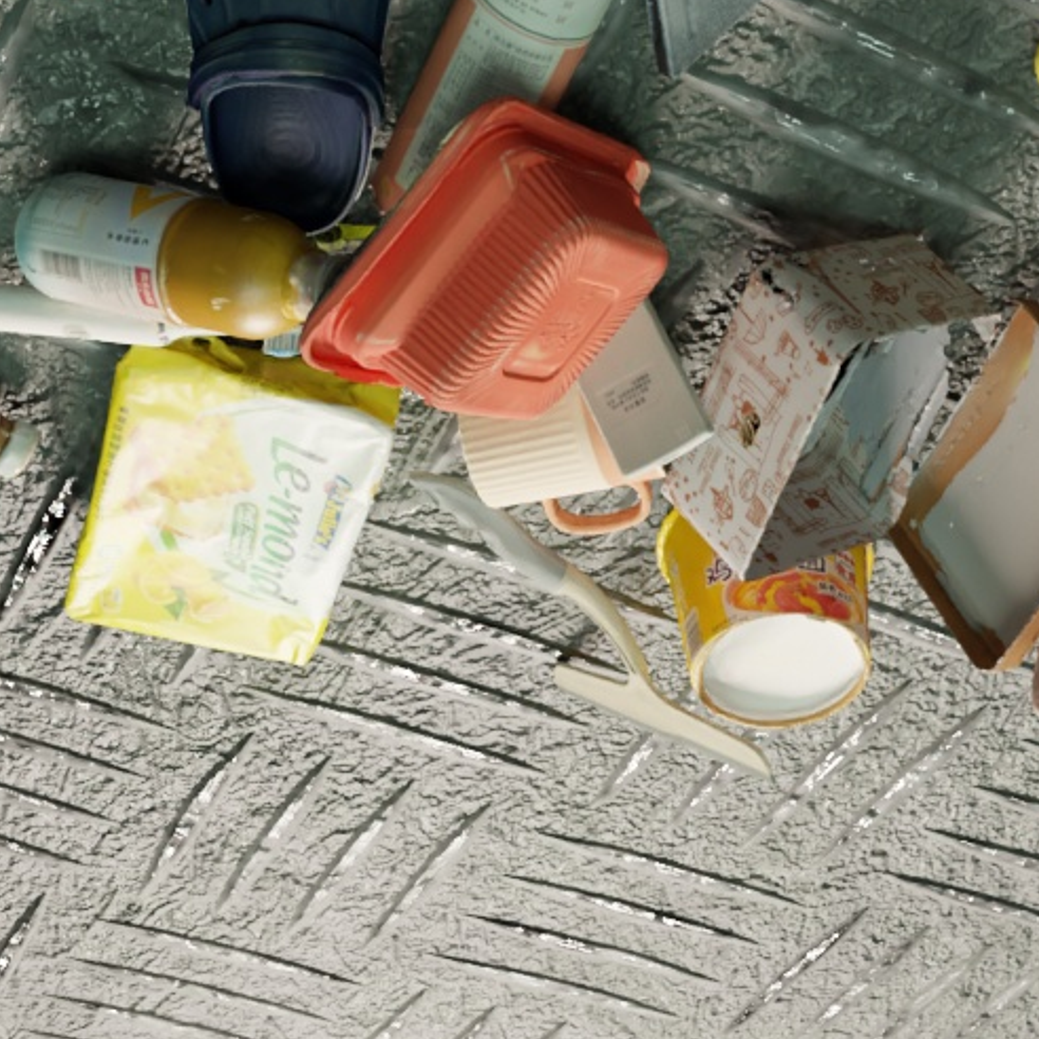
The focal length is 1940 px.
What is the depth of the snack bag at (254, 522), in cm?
114.1
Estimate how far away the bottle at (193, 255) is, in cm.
98.4
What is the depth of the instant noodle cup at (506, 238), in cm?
95.7
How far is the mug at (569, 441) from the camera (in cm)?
111.1
